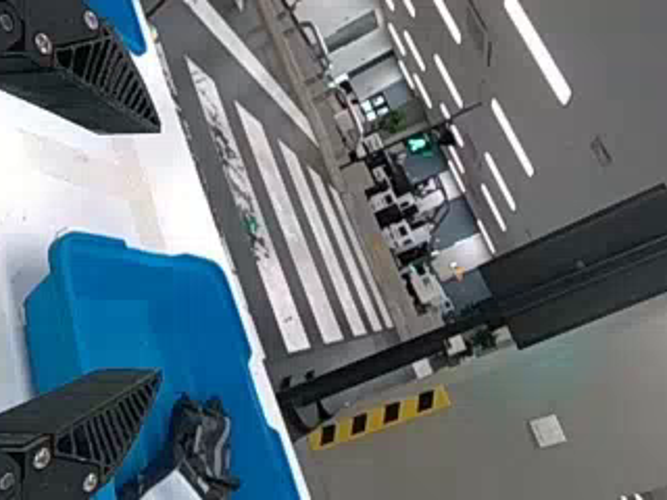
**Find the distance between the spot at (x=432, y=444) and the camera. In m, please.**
Estimated at 2.311 m.

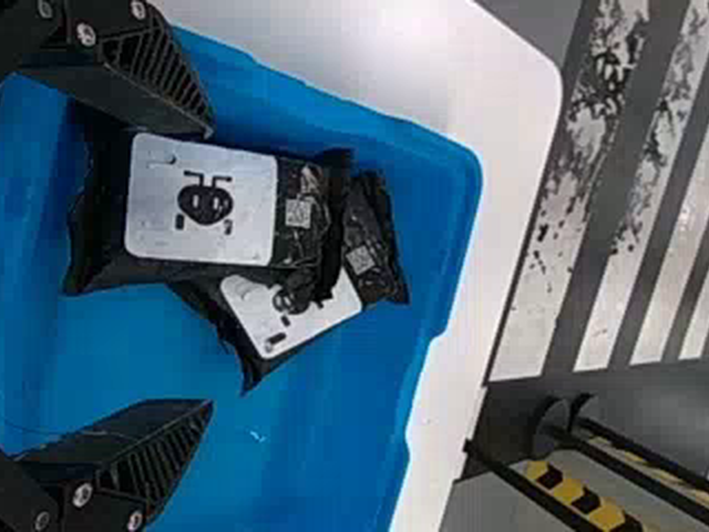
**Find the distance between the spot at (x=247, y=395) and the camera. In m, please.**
Estimated at 0.331 m.

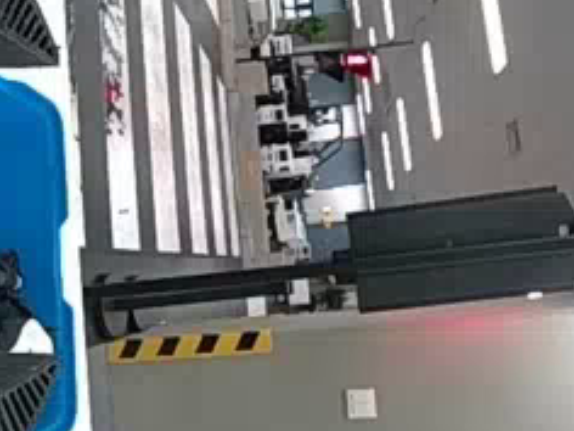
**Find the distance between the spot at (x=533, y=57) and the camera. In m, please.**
Estimated at 3.936 m.

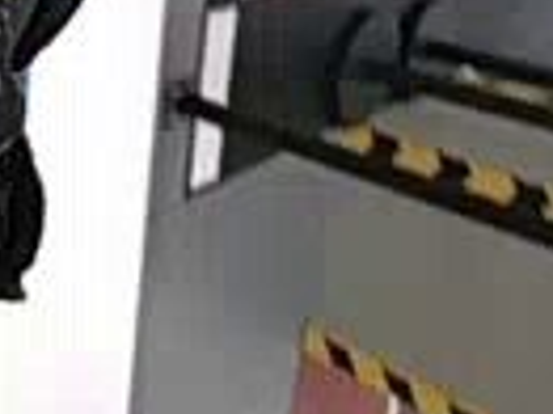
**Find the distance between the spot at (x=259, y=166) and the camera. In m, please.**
Estimated at 2.343 m.

